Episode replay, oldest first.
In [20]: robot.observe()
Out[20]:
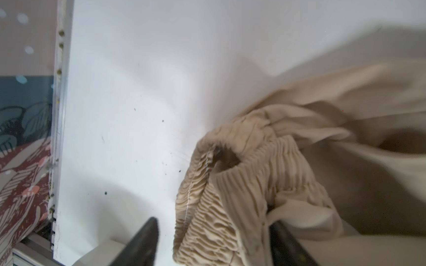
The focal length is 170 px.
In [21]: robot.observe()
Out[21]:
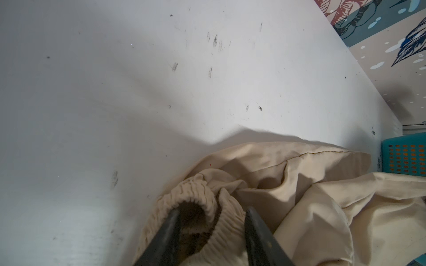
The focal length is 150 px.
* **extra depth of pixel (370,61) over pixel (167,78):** 10.5in
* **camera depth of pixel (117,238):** 4.6in
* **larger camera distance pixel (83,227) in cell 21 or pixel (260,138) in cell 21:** Pixel (260,138) in cell 21
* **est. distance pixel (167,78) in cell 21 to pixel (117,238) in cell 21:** 5.2in
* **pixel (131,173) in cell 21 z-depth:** 4.9in
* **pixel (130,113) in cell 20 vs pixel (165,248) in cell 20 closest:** Pixel (130,113) in cell 20
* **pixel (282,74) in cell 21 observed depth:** 9.2in
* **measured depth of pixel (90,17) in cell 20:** 5.3in
